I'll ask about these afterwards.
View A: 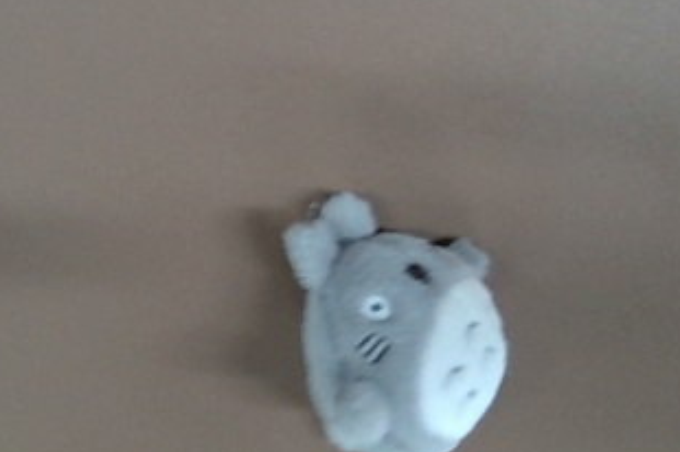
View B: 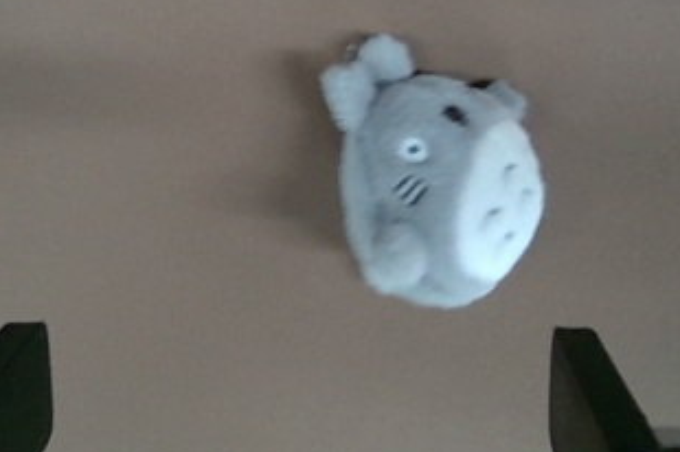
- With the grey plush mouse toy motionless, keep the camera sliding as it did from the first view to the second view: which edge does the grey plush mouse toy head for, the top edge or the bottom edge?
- the top edge
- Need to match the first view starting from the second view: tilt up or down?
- up
